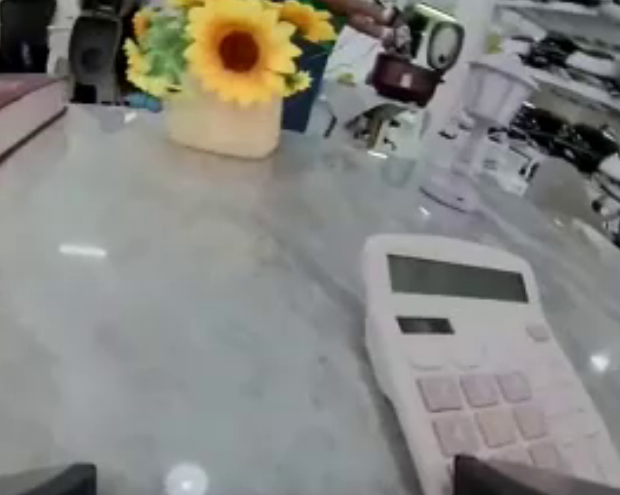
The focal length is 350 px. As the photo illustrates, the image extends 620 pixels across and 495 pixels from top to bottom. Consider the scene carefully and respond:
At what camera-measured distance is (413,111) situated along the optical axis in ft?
6.059

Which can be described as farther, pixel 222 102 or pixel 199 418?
pixel 222 102

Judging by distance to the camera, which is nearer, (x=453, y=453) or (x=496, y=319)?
(x=453, y=453)

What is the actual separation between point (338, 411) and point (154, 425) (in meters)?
0.071

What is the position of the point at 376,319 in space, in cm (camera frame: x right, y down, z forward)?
(2.9, 3.1, 15.2)

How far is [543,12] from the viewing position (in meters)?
1.841

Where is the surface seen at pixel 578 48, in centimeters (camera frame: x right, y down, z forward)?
(147.8, -113.2, 164.2)

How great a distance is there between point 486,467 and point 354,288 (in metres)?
0.130

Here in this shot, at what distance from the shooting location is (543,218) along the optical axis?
0.562m

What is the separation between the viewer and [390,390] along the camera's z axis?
133 millimetres

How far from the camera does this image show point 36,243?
0.547ft

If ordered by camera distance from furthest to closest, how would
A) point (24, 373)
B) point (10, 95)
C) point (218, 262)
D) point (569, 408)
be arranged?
point (10, 95), point (218, 262), point (569, 408), point (24, 373)

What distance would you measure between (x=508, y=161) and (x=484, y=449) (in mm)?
2300

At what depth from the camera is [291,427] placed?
0.121 m

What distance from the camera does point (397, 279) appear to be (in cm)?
16.4

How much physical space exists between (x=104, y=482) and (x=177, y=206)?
7.48 inches

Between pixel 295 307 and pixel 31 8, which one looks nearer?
pixel 295 307

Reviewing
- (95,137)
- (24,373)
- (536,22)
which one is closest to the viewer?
(24,373)

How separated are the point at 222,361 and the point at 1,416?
0.283 feet

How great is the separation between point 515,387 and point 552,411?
2.3cm

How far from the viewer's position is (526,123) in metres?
1.990

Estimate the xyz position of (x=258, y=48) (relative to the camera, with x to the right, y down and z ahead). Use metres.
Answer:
(-0.043, -0.176, 0.297)

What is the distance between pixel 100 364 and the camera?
0.119m
